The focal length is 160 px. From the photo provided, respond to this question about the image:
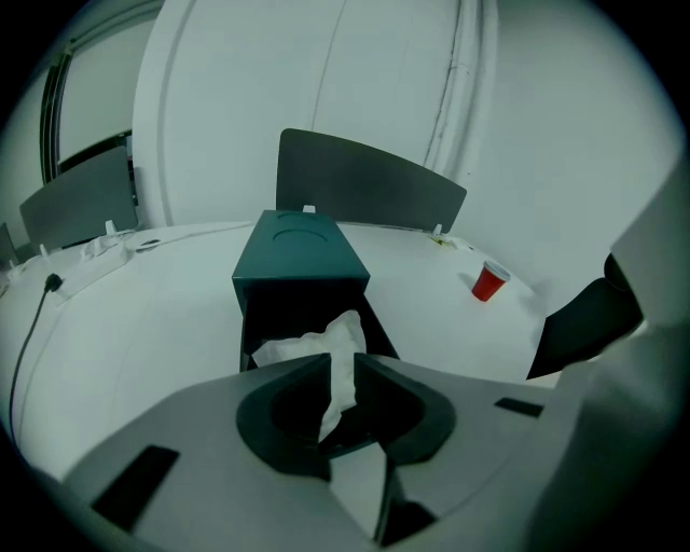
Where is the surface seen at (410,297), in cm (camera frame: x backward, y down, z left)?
(-28.8, 4.0, -12.0)

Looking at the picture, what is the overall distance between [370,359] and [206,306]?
0.22 m

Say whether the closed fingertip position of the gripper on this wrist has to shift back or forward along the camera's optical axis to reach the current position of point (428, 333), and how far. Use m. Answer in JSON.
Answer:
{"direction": "forward", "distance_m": 0.113}

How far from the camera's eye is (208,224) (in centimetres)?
36.9

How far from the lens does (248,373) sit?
0.07 m

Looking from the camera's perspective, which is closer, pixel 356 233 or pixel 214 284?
pixel 214 284

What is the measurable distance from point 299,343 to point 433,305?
251 millimetres

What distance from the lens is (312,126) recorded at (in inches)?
15.64

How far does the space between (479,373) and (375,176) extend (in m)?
0.55

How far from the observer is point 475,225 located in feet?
2.54

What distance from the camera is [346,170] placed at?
0.42 metres

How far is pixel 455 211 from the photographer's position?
690 millimetres

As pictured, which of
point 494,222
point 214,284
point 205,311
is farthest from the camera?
point 494,222

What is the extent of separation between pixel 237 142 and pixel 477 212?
1.15 m

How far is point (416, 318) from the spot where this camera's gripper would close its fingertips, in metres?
0.17

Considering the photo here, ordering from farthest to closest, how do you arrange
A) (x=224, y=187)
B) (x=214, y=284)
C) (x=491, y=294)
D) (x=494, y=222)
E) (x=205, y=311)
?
1. (x=494, y=222)
2. (x=224, y=187)
3. (x=491, y=294)
4. (x=214, y=284)
5. (x=205, y=311)

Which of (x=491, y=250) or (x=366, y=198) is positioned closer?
(x=366, y=198)

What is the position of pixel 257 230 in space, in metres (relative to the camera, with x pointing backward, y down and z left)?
(-0.236, -0.072, 0.141)

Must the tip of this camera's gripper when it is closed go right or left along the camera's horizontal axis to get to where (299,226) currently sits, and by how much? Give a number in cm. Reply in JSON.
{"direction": "left", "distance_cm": 8.9}

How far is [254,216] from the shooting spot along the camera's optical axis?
1.628 ft

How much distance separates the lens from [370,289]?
0.28 meters

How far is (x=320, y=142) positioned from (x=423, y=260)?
0.42m

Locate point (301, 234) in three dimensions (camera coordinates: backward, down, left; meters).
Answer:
(-0.252, -0.066, 0.071)

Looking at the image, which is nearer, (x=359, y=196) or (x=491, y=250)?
(x=359, y=196)

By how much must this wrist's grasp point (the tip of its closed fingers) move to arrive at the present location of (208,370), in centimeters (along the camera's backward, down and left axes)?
(-1.3, 4.4, 14.7)

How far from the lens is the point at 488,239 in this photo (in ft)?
2.38

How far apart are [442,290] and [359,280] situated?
245mm
